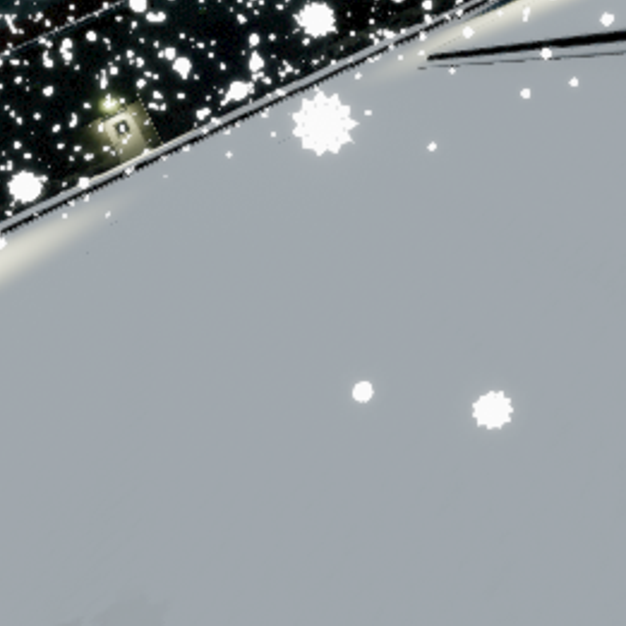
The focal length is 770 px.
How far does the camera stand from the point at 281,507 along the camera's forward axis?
4.80 meters

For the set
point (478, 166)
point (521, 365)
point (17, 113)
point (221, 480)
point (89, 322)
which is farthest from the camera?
point (17, 113)

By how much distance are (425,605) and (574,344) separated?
76.1 inches

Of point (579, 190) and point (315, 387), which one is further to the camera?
point (579, 190)

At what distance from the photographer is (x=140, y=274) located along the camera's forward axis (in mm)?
12811

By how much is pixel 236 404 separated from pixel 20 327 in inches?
320

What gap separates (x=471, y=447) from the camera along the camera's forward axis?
4.39 metres

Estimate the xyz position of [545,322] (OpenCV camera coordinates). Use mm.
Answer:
(1564, 35, 5159)

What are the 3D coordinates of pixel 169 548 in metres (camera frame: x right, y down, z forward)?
(-0.84, 1.33, 4.98)

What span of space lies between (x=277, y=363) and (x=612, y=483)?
140 inches

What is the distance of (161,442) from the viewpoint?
21.0 ft

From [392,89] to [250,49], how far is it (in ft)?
70.1

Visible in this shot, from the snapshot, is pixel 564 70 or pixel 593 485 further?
pixel 564 70

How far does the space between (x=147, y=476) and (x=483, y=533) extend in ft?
9.89

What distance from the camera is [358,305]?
7063mm

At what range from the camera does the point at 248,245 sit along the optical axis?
1117cm

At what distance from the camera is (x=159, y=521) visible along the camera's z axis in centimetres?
534

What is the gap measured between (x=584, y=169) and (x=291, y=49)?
34354 millimetres

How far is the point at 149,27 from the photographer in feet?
124

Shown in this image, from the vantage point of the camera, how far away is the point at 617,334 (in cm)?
463

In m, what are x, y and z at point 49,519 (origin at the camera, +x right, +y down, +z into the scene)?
(-1.91, 1.43, 6.15)

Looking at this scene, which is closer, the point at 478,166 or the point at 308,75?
the point at 478,166

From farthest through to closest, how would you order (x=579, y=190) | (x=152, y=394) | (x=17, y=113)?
(x=17, y=113)
(x=152, y=394)
(x=579, y=190)
